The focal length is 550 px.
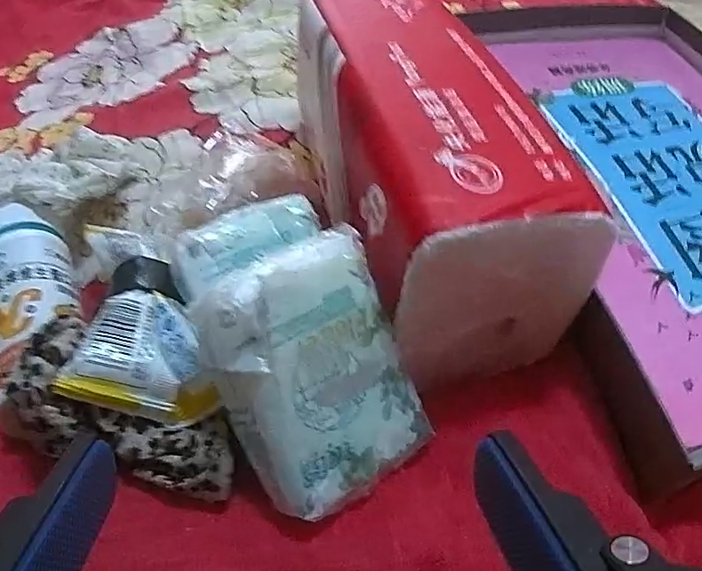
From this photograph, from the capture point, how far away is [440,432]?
183 mm

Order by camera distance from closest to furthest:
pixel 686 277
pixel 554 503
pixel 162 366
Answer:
pixel 554 503
pixel 162 366
pixel 686 277

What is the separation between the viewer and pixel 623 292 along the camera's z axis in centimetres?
22.3

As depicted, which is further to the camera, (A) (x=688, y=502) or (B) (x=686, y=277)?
(B) (x=686, y=277)

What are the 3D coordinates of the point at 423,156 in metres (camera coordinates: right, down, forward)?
(0.022, -0.039, 0.161)

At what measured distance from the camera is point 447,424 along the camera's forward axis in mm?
187

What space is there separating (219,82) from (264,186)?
0.486ft

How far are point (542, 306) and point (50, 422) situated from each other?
17.0 cm

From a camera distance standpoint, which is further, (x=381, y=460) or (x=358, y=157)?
(x=358, y=157)

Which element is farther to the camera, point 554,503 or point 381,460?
point 381,460

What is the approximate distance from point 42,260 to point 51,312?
0.102 feet

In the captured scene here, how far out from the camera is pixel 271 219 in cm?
19.0

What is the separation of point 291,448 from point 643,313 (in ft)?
0.538

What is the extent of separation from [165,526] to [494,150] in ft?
0.530

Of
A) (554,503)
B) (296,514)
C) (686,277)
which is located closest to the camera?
(554,503)

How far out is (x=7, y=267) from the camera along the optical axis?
203mm

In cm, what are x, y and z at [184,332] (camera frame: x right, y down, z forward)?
(-5.6, 1.6, 17.8)

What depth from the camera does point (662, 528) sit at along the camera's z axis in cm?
16.0

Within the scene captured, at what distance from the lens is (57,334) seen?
175 millimetres

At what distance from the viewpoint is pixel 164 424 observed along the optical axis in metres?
0.175

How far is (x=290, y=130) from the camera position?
30.1 cm

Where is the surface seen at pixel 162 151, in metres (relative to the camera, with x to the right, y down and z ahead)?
(-0.108, -0.078, 0.296)

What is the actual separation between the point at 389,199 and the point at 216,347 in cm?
6.6
